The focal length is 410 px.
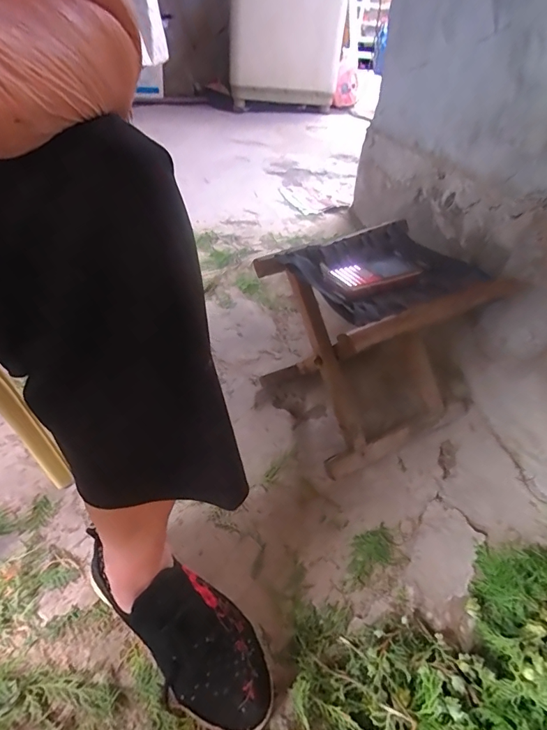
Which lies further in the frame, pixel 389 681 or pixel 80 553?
pixel 80 553

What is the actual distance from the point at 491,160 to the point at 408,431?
60.0 centimetres

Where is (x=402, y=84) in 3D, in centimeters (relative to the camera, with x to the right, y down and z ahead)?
(32.3, -70.0, 103.2)

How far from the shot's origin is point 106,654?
0.430 m

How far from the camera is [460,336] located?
786 mm

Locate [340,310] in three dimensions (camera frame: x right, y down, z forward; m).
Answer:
(0.076, -0.062, 0.470)

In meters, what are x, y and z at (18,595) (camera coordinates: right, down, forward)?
(-0.279, 0.252, 0.452)

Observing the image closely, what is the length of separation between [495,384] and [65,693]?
0.713 m

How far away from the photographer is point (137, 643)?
0.440m

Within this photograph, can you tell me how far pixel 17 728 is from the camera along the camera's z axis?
379mm

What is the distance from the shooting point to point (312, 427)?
2.189 feet

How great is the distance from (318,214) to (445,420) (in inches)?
35.94

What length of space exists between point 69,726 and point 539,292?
78.7 centimetres

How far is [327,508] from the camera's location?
0.561m

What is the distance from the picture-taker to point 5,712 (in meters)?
0.387

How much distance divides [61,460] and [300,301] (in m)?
0.382

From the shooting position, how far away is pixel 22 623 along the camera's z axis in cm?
44.0

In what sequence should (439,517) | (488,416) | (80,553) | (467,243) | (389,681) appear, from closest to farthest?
(389,681) → (80,553) → (439,517) → (488,416) → (467,243)

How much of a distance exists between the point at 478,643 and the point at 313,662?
0.178 m

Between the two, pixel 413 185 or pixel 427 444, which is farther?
pixel 413 185

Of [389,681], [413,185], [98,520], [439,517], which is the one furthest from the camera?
[413,185]

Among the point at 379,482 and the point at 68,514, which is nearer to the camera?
the point at 68,514

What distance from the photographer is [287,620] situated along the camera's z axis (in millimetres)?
456
